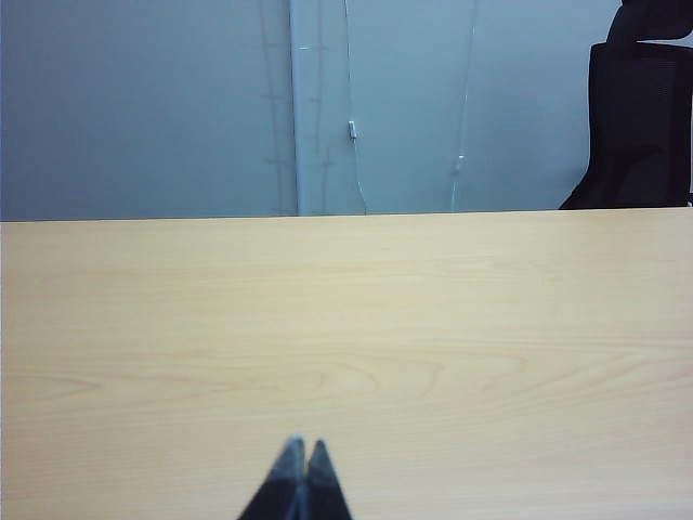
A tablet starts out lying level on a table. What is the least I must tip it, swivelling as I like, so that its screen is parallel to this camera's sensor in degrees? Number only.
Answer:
66
